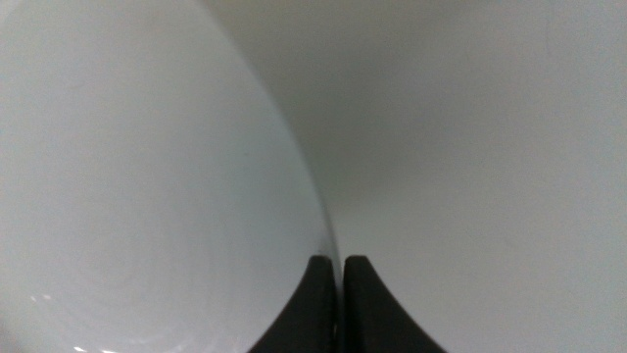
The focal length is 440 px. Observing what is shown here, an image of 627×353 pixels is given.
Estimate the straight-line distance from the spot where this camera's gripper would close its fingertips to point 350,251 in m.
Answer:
0.066

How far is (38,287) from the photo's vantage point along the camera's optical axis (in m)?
0.166

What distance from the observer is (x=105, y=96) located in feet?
0.466

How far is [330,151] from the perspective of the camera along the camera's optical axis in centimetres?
18.0

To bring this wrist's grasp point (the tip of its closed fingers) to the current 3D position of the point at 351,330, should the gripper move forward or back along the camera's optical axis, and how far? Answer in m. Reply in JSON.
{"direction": "back", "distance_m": 0.019}

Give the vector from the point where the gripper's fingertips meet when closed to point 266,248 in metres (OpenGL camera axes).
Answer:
(-0.020, 0.009, -0.025)

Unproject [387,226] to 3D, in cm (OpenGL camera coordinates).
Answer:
(3.3, -2.0, -18.0)

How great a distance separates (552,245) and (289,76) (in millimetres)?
120

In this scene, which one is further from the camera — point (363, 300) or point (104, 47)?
point (104, 47)

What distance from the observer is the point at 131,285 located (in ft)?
0.511

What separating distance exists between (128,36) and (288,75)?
0.208 feet

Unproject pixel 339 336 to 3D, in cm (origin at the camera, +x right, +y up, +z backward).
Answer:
(0.8, -3.8, -10.8)

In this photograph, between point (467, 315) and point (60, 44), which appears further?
point (467, 315)

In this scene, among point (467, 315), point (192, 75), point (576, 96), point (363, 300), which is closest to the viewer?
point (363, 300)

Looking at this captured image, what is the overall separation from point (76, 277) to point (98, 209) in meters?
0.029

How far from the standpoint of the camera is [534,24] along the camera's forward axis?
15.5 cm

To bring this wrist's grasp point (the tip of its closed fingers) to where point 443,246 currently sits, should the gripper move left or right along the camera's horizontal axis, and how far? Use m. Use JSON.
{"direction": "right", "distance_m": 0.047}

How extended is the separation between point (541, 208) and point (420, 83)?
0.065 m

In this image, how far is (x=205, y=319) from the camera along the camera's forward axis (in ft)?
0.495

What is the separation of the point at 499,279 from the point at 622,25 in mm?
100

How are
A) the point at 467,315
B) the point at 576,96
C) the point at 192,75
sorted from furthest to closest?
the point at 467,315 → the point at 576,96 → the point at 192,75

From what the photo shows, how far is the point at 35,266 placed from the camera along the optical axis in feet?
0.535

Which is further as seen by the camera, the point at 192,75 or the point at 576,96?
the point at 576,96

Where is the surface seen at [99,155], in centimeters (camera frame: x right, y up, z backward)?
(-6.9, 0.8, -14.7)

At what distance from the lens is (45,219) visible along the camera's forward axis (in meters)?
0.157

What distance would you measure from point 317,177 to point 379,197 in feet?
0.087

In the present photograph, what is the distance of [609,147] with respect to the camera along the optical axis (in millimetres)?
158
